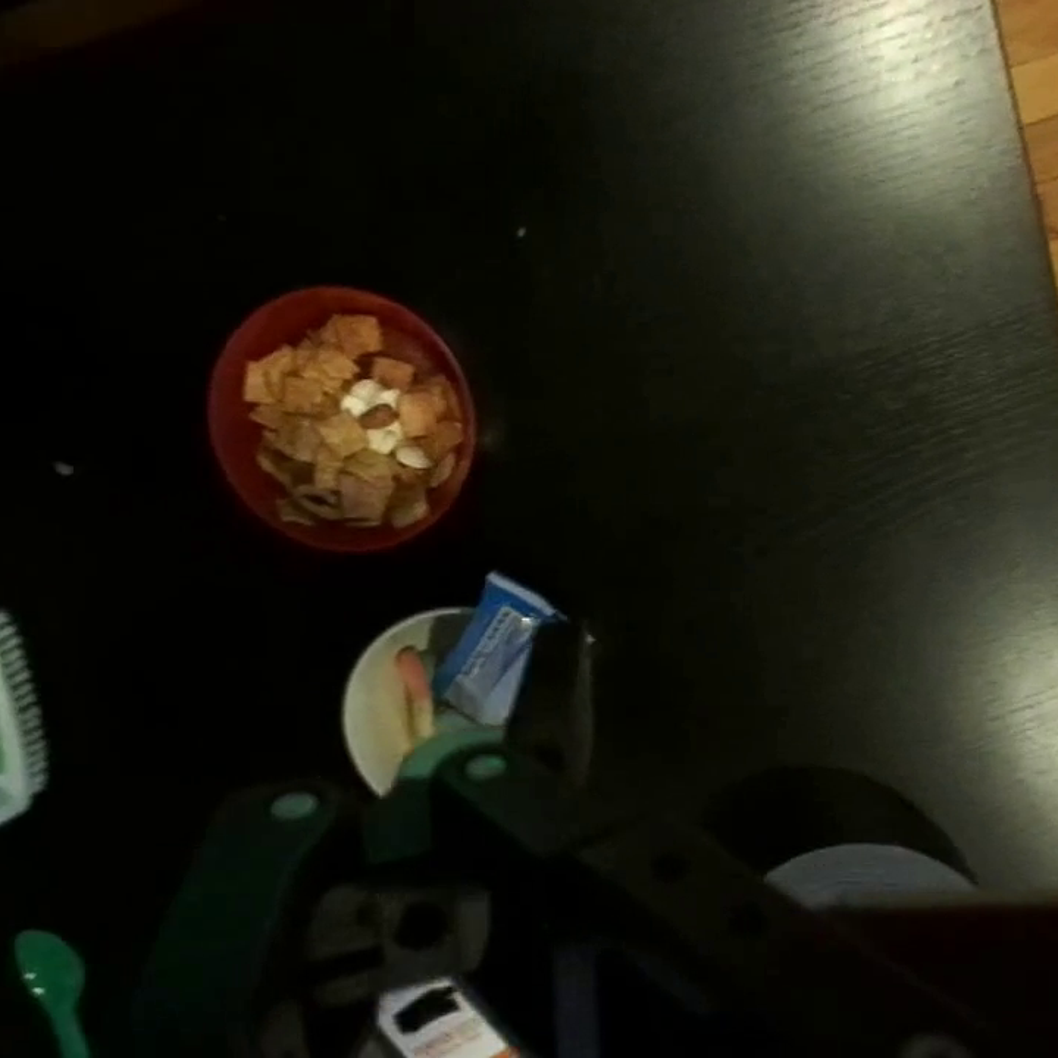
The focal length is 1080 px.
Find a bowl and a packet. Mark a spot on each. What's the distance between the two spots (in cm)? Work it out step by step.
Bowl: pixel (278, 325), depth ≈ 48.9 cm
Packet: pixel (479, 670), depth ≈ 50.5 cm
Difference across the image ≈ 18.2 cm
Depth difference = 50.5 - 48.9 = 1.6 cm
Straight-line distance = √(difference across the image² + depth difference²) = √(18.2² + 1.6²) = 18.3 cm
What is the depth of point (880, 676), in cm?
57.0
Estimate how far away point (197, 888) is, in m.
0.097
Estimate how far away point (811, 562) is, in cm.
55.4
